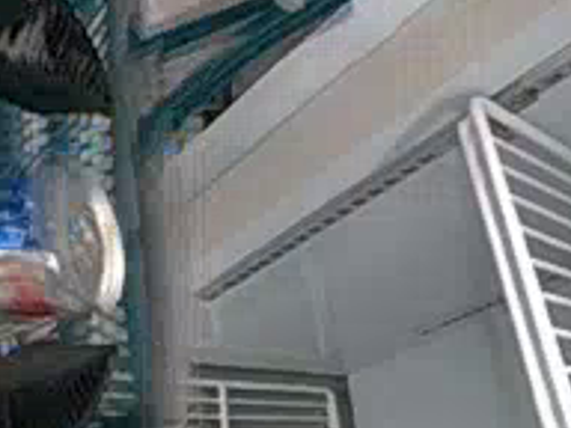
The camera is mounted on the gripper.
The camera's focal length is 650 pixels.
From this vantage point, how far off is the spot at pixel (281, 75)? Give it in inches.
13.2 inches

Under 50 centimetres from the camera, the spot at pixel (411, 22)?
Yep

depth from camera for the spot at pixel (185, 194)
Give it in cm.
39.2 centimetres

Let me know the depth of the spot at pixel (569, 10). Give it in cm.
28.3 centimetres

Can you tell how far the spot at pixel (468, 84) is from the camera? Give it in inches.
12.6 inches

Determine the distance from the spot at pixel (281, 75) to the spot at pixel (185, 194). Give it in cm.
9.9 centimetres

